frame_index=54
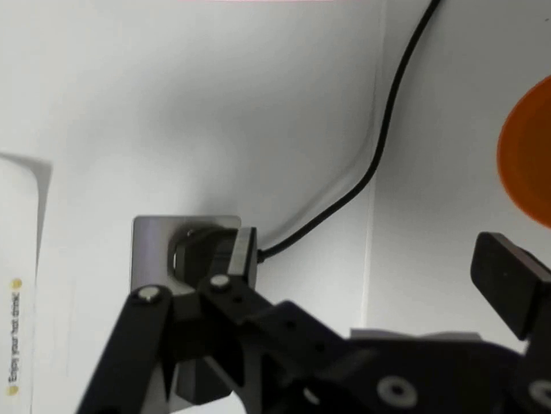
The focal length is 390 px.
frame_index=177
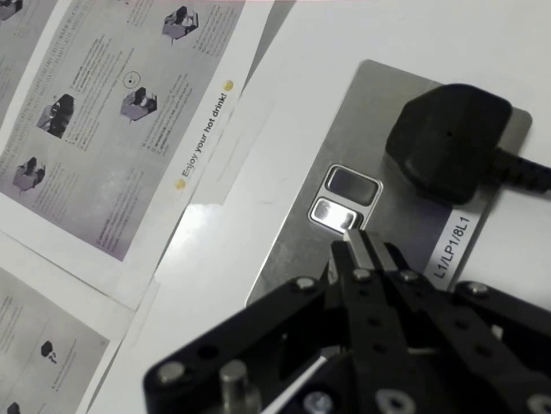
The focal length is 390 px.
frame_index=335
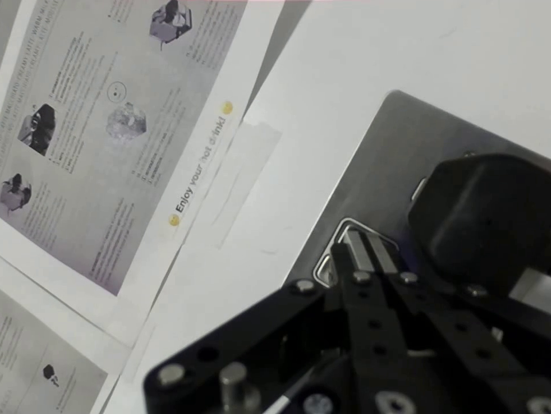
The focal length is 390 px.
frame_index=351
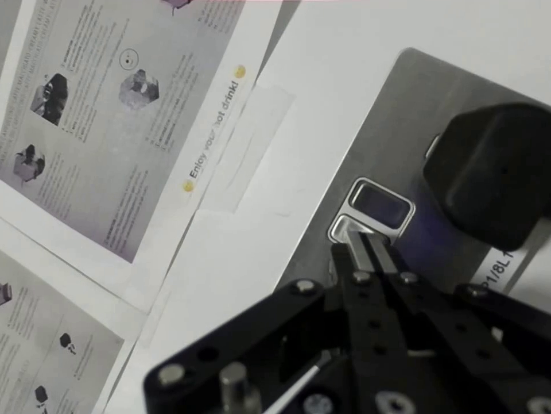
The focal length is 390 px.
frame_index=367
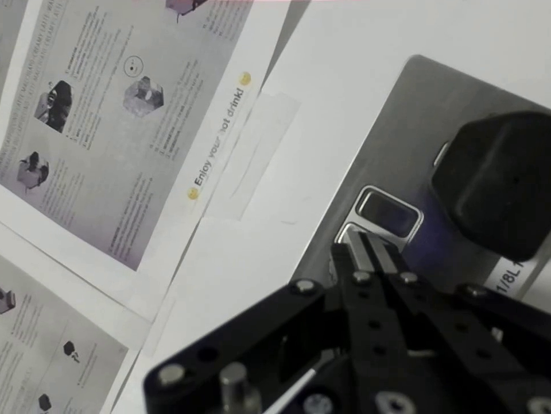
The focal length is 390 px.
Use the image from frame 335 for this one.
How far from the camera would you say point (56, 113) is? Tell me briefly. Point (56, 113) sits about 21.8 cm away.
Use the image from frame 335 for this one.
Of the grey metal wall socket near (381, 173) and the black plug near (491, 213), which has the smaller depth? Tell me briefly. I'd say the black plug.
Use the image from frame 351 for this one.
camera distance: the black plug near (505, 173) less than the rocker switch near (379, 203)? Yes.
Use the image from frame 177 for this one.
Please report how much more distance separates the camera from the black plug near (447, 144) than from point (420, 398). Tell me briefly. by 9.8 cm
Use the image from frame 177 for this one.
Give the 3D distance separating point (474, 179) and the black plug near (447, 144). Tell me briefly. Just about 1.8 cm.
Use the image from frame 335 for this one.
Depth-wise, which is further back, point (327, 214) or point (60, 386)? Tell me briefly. Point (60, 386) is the farther one.
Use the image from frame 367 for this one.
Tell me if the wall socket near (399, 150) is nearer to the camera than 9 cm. No.
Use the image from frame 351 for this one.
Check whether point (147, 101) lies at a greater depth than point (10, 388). No.
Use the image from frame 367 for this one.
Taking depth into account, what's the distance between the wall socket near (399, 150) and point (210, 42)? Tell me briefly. 10.6 cm
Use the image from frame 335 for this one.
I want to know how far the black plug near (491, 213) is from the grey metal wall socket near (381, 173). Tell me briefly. My estimate is 4.9 cm.
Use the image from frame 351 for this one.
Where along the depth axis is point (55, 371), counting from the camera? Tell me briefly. Maybe 24.1 cm.
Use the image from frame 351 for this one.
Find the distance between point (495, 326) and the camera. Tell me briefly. Somewhere near 10.8 cm.
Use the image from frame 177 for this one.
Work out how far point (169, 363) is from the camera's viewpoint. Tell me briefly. Looks like 8.6 cm.
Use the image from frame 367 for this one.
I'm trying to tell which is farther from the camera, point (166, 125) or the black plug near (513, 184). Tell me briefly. Point (166, 125), it's more distant.
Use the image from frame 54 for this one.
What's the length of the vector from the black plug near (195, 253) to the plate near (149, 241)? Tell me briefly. Somewhere around 3.3 cm.
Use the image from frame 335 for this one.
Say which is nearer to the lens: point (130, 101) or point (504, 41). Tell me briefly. point (504, 41)
